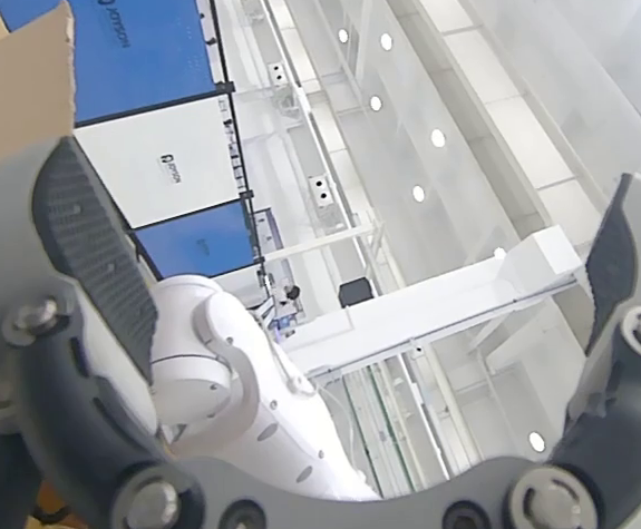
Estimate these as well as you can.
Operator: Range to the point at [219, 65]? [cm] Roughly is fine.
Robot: 317
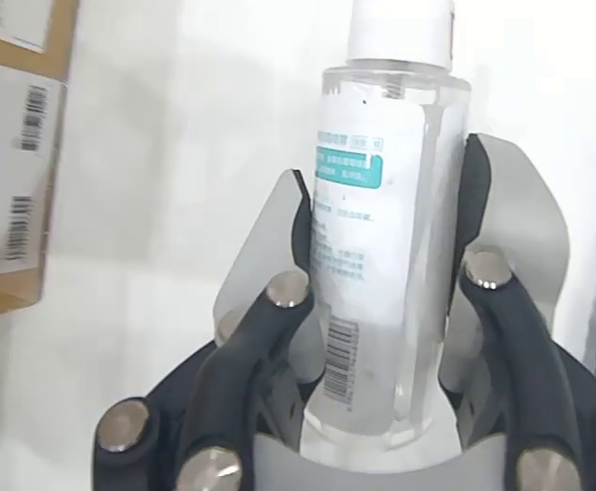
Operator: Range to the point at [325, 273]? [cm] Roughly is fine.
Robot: 11
